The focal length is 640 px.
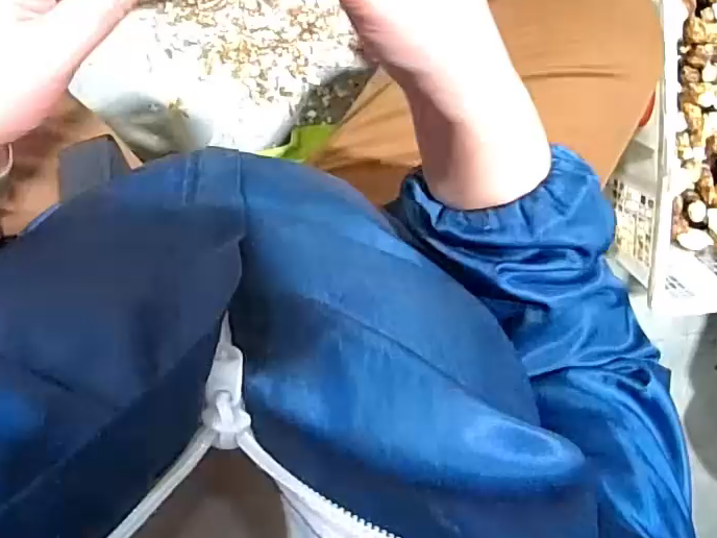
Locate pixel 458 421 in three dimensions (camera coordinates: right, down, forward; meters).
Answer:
(0.028, 0.042, 0.174)

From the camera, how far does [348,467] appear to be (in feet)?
0.469

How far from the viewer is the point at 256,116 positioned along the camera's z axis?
83.0cm

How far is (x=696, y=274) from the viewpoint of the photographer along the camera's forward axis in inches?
28.38

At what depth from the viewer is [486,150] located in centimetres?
27.8

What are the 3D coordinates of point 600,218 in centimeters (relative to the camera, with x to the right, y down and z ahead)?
(12.0, -2.4, 30.1)

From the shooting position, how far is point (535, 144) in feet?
0.950

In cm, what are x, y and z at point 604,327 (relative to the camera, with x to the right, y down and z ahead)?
(13.4, 3.2, 32.9)

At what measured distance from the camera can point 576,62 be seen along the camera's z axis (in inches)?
17.06

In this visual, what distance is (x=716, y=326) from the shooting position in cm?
110.3

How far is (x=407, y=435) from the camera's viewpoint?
0.162 metres

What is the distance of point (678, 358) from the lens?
3.621 ft

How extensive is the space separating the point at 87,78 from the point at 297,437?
776 millimetres
